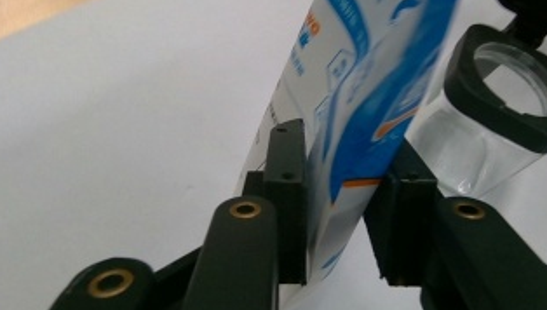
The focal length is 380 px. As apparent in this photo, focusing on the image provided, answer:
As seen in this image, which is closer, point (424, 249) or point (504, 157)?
point (424, 249)

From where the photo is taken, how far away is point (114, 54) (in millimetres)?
265

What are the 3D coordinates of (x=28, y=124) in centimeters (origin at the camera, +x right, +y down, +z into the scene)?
(-14.1, -1.8, 22.5)

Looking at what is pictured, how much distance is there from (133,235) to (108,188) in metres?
0.031

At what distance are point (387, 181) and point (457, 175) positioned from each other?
0.595 feet

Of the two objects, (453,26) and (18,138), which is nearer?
(18,138)

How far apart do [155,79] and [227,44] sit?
0.064 meters

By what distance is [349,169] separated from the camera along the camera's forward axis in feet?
0.272

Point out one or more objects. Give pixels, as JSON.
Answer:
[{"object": "pouch", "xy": [361, 86]}]

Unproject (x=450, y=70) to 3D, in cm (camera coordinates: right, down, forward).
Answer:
(10.1, -4.8, 21.0)

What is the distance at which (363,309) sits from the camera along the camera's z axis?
0.670 feet

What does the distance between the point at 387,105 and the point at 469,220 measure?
0.027 meters

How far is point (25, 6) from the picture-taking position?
29.8 centimetres

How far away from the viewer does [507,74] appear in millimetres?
224

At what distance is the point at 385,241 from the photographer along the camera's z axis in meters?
0.082

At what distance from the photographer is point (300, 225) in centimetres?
8.1

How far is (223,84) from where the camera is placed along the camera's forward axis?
0.882ft

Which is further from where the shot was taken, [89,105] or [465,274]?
[89,105]
